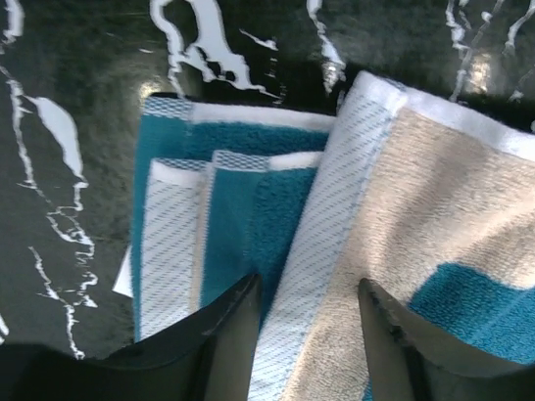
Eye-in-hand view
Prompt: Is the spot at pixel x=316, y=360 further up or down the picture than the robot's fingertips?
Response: down

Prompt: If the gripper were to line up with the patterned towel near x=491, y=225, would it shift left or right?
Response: right

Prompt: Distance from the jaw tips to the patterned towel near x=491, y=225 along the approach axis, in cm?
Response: 1.2

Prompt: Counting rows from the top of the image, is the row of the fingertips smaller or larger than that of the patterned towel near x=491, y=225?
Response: larger

